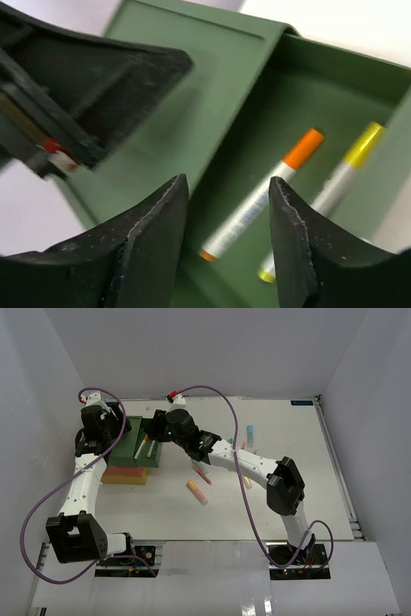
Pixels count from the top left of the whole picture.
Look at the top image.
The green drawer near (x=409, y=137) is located 4 inches from the end effector's fingertips.
